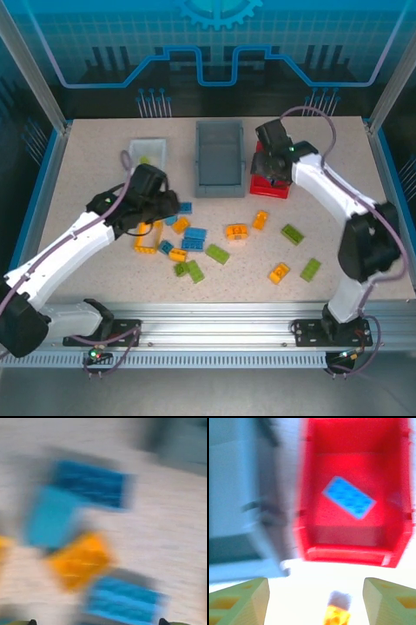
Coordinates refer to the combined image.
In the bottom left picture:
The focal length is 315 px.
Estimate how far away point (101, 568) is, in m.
0.25
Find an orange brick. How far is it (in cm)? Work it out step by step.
Location: (81, 561)
Edge pixels: (57, 577), (107, 545)
Size in pixels = √((107 − 57)² + (577 − 545)²) = 59 px
Actual size ≈ 4.7 cm
Distance = focal length × actual size ÷ size in pixels = 315 × 4.7 ÷ 59 = 25.1 cm
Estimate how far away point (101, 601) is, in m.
0.25
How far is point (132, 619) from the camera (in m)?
0.26
